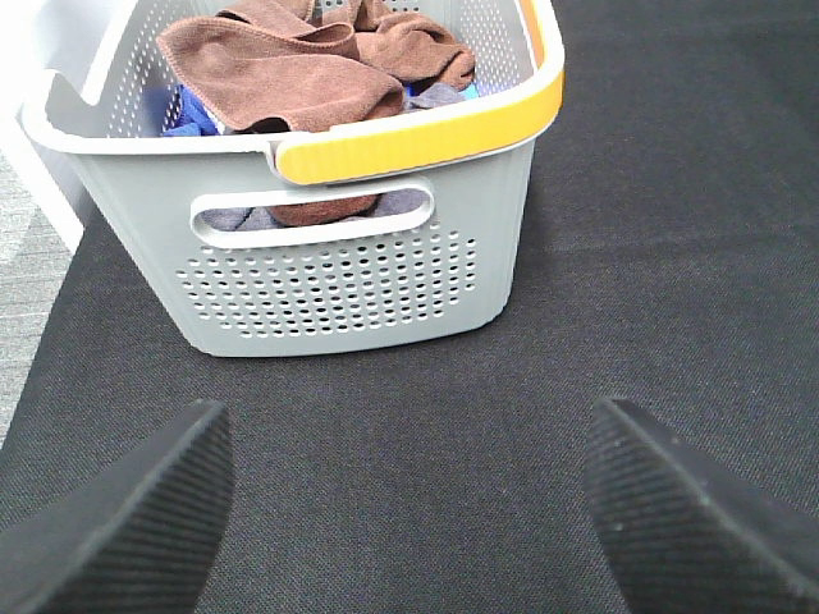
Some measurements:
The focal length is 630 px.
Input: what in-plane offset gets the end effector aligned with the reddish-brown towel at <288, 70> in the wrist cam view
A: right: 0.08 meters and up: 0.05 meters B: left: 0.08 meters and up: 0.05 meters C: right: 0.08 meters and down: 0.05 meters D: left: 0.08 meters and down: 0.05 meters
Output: B
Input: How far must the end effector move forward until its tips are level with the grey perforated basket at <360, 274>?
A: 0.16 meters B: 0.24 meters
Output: B
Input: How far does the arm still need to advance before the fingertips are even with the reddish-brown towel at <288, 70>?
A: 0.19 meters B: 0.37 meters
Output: B
